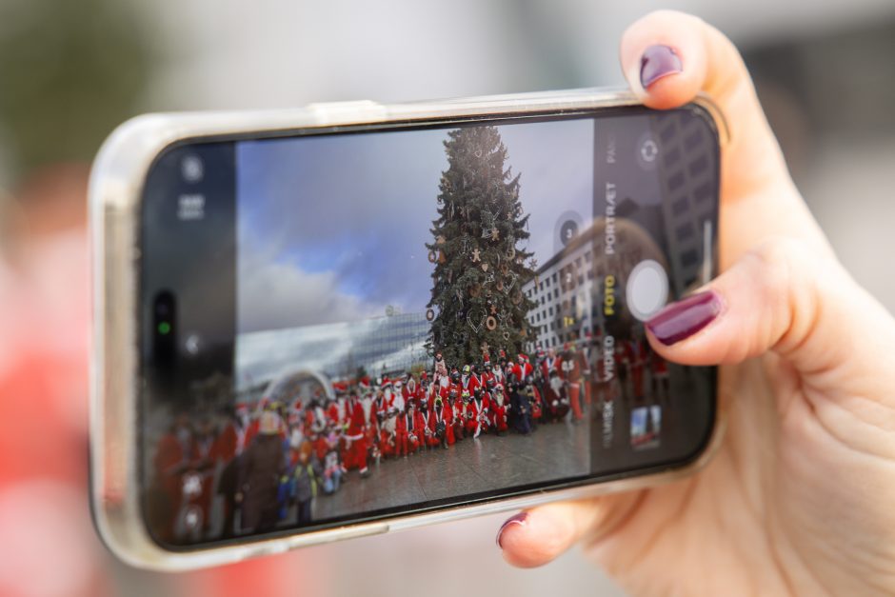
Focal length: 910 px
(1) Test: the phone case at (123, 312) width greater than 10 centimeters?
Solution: no
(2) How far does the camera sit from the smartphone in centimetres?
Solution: 18.0
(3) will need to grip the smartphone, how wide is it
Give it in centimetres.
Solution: 8.4
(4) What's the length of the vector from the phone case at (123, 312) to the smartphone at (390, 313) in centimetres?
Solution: 5.0
